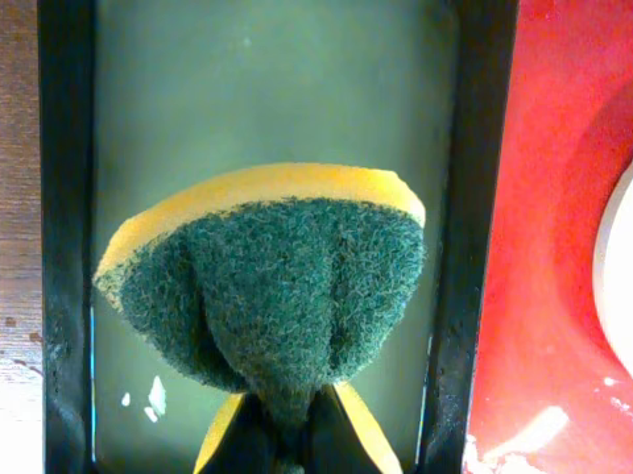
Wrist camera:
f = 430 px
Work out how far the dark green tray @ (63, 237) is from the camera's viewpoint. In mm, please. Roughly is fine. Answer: 180 mm
